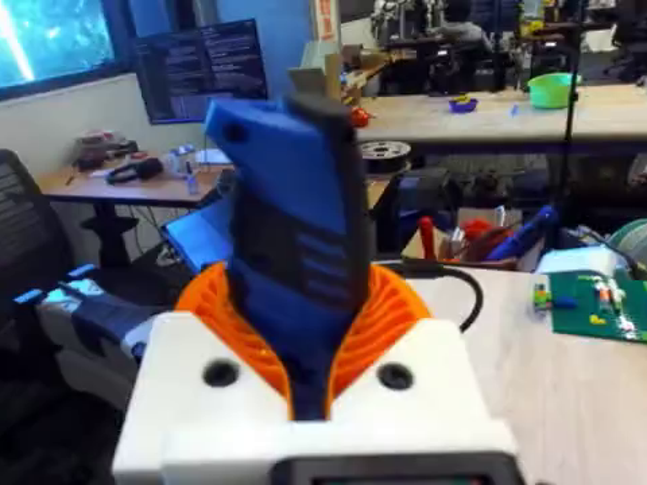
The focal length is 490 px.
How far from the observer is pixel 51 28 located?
2380 mm

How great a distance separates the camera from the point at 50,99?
2.248 m

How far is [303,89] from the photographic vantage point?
230.2 cm

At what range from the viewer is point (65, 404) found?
184.8 cm

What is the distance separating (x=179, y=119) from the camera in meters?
2.045

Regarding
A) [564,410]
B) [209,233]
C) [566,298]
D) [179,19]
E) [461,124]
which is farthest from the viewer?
[179,19]

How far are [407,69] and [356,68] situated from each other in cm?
42.5

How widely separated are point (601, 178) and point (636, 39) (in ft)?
12.299

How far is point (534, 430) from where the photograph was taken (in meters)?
0.554

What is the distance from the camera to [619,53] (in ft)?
16.995

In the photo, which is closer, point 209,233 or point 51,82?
point 209,233

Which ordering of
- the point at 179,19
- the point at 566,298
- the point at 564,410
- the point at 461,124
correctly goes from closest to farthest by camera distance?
the point at 564,410 < the point at 566,298 < the point at 461,124 < the point at 179,19

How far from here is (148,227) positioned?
9.750 ft

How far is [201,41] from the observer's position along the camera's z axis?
184.3 cm

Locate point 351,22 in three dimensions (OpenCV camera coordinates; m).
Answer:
(0.276, -2.234, 4.979)

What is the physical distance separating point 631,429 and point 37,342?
0.655 meters

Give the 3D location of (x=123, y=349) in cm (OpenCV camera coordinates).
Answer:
(-17.8, 9.6, 43.0)

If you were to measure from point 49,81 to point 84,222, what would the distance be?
32.81 inches

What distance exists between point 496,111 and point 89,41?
2.147m

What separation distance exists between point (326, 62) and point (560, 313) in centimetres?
183.3

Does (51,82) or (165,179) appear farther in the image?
(51,82)

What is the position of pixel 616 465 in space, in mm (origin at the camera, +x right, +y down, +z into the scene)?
(288, 221, 508)

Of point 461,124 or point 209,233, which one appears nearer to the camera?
point 209,233
